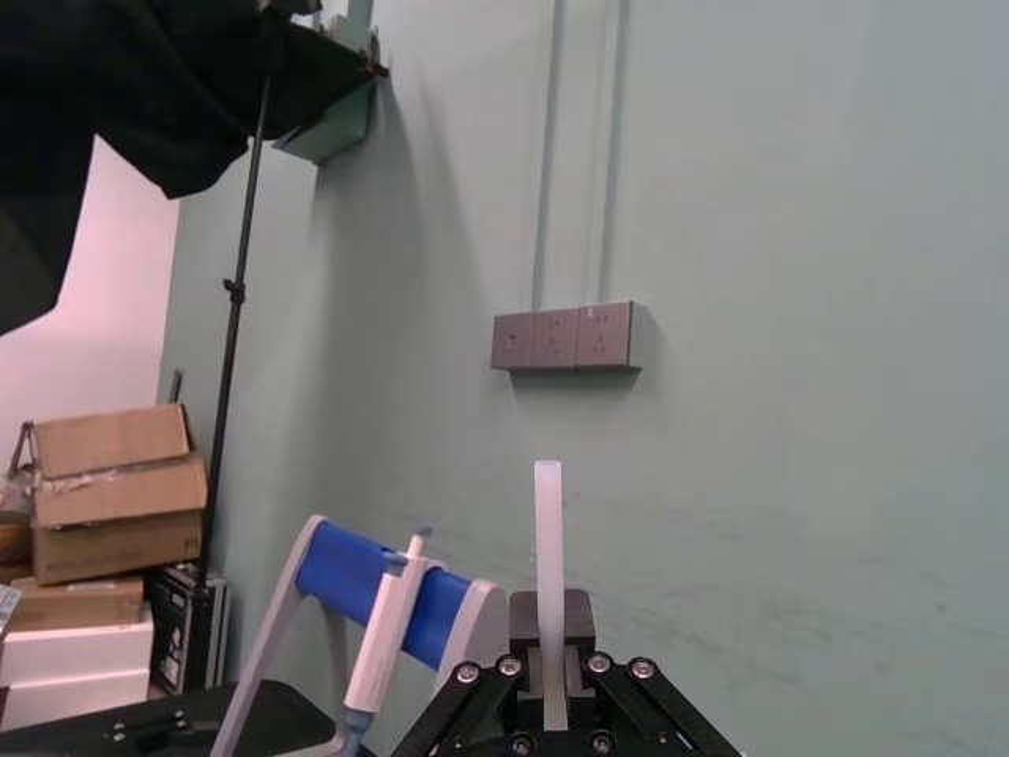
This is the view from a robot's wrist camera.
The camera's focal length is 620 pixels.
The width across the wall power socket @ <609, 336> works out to 85 mm.
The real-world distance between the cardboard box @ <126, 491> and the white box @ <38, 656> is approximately 415 mm.
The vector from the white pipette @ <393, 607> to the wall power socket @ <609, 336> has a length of 468 mm.
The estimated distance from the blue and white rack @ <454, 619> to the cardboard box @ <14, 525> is 1914 mm.
